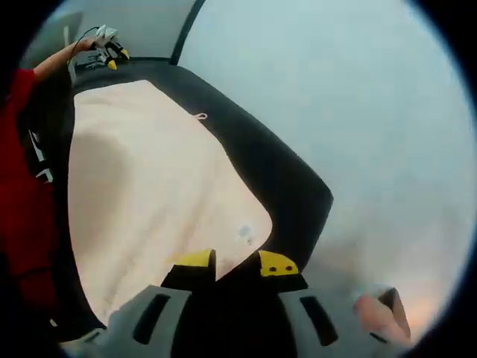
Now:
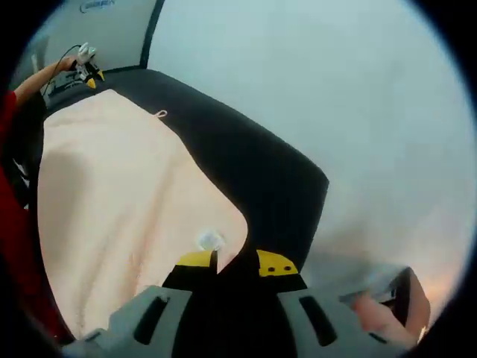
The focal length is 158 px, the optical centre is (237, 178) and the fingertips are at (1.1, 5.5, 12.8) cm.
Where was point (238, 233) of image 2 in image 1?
[265, 233]
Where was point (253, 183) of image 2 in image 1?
[277, 194]
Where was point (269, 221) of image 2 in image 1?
[288, 226]
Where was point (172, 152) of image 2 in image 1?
[213, 155]
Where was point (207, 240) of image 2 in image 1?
[241, 238]
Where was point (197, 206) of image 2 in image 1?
[236, 206]
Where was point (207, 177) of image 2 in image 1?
[244, 182]
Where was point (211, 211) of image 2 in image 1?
[246, 213]
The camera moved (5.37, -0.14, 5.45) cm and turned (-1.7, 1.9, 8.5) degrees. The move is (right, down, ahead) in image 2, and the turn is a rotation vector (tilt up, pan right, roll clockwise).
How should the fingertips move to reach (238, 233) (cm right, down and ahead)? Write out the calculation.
Match in image 1: (265, 233)
Lens distortion: too large to triangulate
Depth by eye ≈ 21.0 cm
Right of the camera ≈ 0.0 cm
Down from the camera ≈ 7.6 cm
From the fingertips = (right, down, depth) - fingertips = (0.0, 7.6, 21.0) - (1.1, 5.5, 12.8) = (-1.1, 2.1, 8.2) cm
Would closing now pinch that exact spot? no
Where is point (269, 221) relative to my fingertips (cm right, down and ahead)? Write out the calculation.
Match in image 1: (288, 226)
Lens distortion: too large to triangulate
Depth by eye ≈ 24.5 cm
Right of the camera ≈ 5.1 cm
Down from the camera ≈ 7.0 cm
From the fingertips = (right, down, depth) - fingertips = (5.1, 7.0, 24.5) - (1.1, 5.5, 12.8) = (4.0, 1.5, 11.7) cm
Would closing now pinch that exact spot? no
